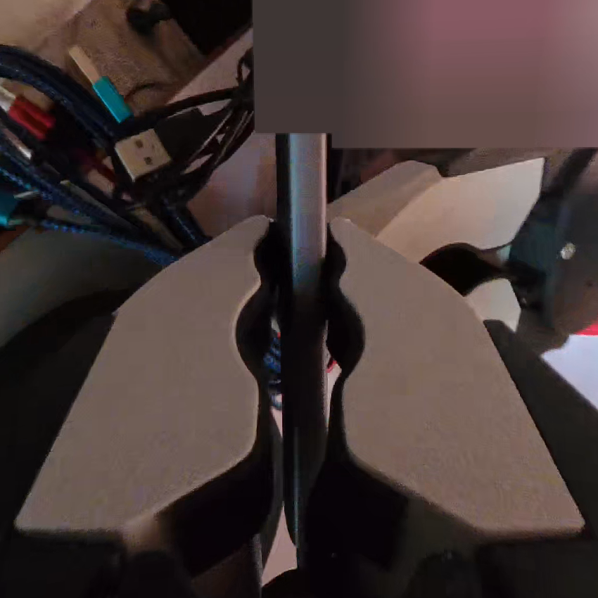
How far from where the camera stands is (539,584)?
0.061 meters

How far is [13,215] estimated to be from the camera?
0.173 metres

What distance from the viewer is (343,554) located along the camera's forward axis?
0.125 m

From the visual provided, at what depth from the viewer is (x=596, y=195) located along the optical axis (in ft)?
0.607

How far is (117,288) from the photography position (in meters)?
0.208

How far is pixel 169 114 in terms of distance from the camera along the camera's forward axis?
0.556ft

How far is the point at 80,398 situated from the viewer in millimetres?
81

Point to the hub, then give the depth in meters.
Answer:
(304, 193), 0.110 meters

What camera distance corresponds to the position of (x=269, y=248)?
0.121 metres
